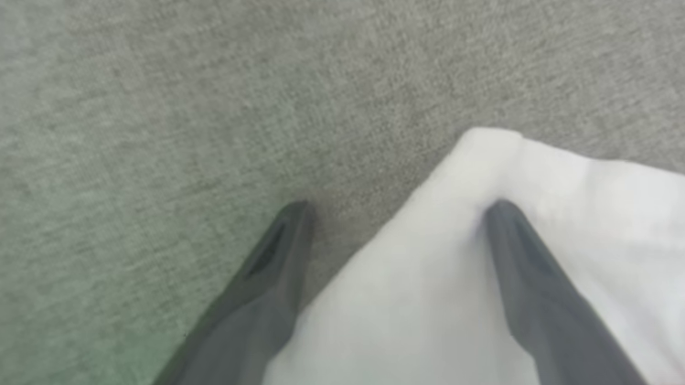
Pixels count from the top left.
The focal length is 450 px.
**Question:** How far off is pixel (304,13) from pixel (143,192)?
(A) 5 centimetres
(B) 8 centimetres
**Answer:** (A) 5 centimetres

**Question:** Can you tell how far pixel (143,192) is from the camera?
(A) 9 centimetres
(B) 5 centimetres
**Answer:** (A) 9 centimetres

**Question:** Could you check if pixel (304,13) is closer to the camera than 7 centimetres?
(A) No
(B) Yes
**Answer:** (A) No

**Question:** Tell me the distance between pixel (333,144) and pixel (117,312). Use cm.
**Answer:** 5 centimetres

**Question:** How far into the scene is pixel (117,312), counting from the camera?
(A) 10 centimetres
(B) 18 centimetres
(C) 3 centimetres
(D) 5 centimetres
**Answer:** (A) 10 centimetres

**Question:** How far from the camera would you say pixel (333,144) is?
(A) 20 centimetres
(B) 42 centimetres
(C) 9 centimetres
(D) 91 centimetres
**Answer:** (C) 9 centimetres

